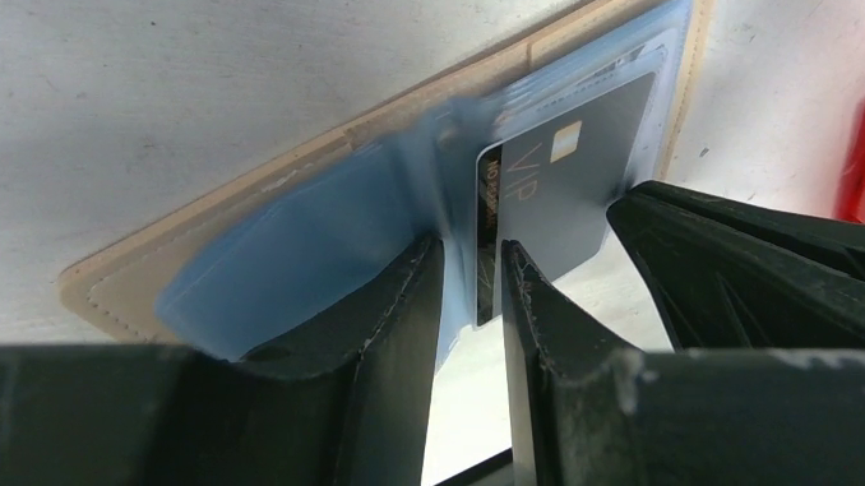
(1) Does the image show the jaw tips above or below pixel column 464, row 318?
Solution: above
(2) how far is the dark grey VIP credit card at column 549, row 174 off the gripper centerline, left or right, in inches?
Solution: 0.8 in to the right
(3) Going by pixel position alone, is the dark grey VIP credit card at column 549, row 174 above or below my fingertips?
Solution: above
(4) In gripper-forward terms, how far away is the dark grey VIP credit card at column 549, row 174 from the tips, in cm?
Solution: approx. 1.6 cm
